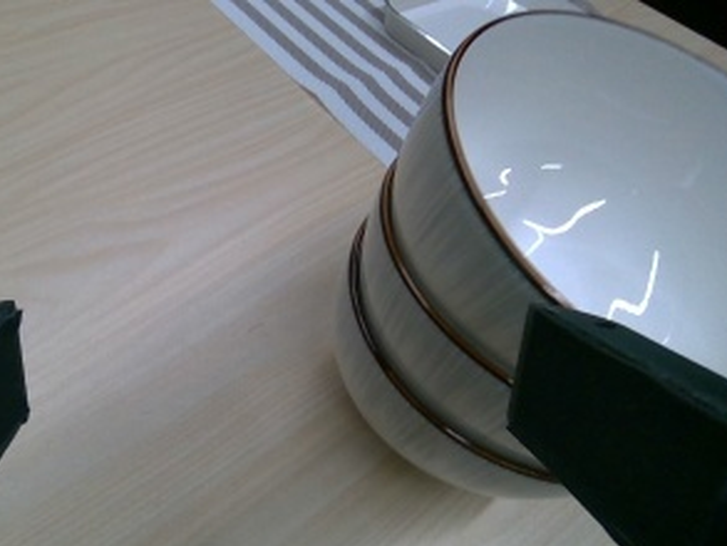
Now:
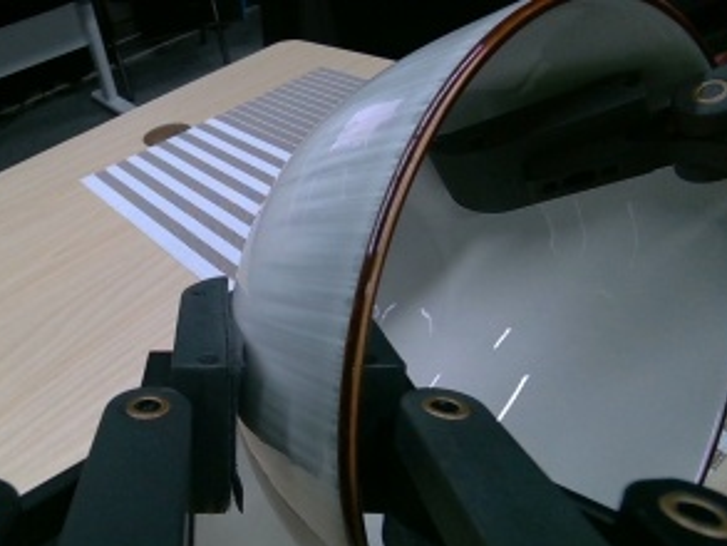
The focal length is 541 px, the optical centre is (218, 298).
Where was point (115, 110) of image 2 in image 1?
out of view
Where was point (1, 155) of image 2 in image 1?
out of view
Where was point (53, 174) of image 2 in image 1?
out of view
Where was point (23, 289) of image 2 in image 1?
[79, 25]
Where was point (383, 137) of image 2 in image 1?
out of view
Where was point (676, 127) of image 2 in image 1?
out of view
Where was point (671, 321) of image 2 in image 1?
out of view
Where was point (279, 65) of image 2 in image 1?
out of view
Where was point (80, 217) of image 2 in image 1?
out of view
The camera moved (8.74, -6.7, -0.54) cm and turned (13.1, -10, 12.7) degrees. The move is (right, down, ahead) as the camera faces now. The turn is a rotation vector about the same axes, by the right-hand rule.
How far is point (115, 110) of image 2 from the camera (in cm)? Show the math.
Same point in image 1: out of view, so can't triangulate
Depth ≈ 212.6 cm
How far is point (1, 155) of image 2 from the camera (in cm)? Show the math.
Same point in image 1: out of view, so can't triangulate
Depth ≈ 201.9 cm
